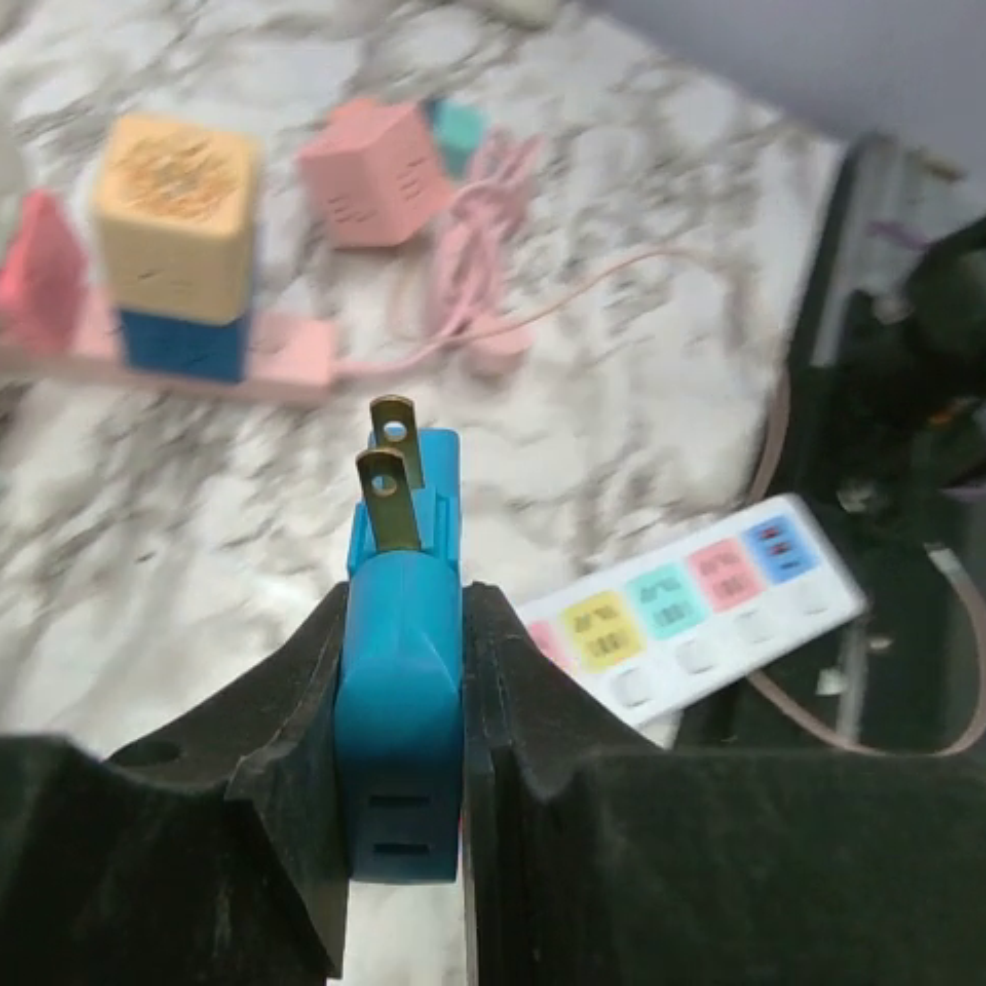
| the yellow cube at (x=173, y=206) measured width (centimeters) | 5.9 |
